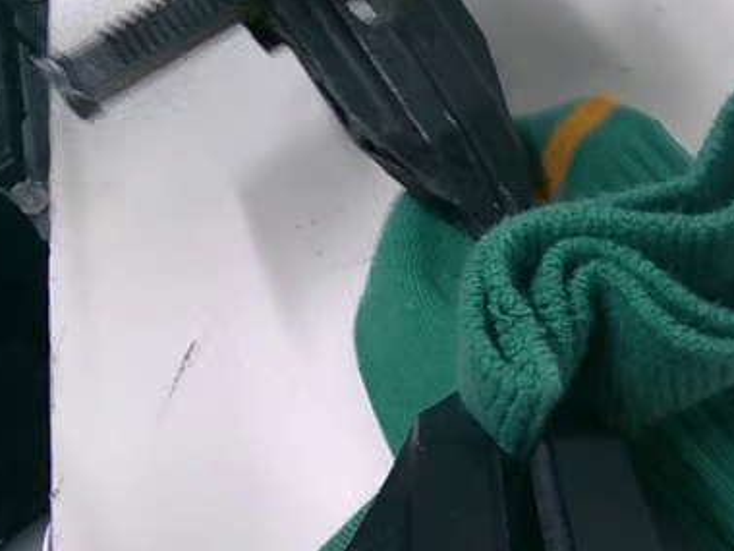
**Question:** Tell me how far into the scene point x=671, y=58 sits, measured from the camera. I need it in cm.
**Answer:** 17.3 centimeters

**Question:** Tell me the distance from the camera to point x=252, y=242. I need it in cm.
**Answer:** 20.9 centimeters

**Question:** How do point x=192, y=376 and point x=601, y=202 compare, which is closer to the camera?
**Answer:** Point x=601, y=202

**Question:** Compared with point x=398, y=134, is point x=570, y=451 closer to the camera? True or false?
**Answer:** True

